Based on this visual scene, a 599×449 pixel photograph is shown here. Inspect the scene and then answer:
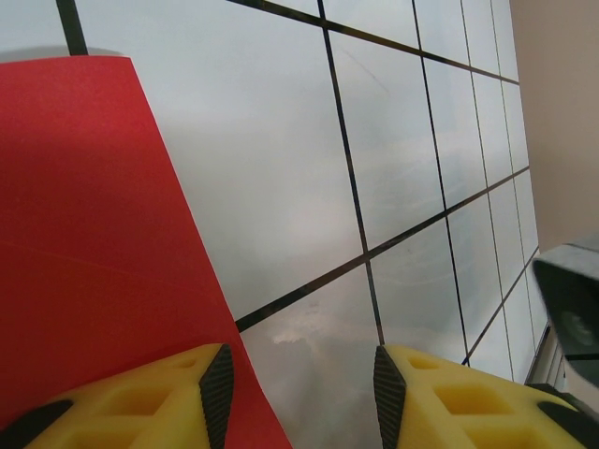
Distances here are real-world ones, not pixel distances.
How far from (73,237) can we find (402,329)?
15.6cm

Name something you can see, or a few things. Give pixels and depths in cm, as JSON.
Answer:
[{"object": "folded paper", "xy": [83, 234], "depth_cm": 7.8}]

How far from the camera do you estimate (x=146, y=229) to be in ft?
0.29

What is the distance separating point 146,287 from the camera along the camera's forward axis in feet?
0.29

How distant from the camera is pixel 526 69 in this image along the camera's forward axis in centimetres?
48.8

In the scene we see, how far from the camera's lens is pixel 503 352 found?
313mm

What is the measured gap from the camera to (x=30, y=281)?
7.1 cm

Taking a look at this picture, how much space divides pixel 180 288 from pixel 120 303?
15mm

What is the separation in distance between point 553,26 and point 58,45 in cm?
58.1

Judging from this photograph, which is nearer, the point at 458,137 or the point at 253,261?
the point at 253,261

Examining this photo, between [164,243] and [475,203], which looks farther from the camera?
[475,203]

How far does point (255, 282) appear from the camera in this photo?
0.12 meters

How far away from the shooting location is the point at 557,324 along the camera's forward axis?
0.11m

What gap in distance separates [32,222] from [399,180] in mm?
162

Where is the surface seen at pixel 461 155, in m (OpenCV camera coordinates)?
(0.119, -0.052, 0.267)

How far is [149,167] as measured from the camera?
9.0 cm

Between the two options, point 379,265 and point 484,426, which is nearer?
point 484,426

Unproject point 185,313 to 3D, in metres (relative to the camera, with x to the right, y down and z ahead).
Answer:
(-0.029, 0.022, 0.095)
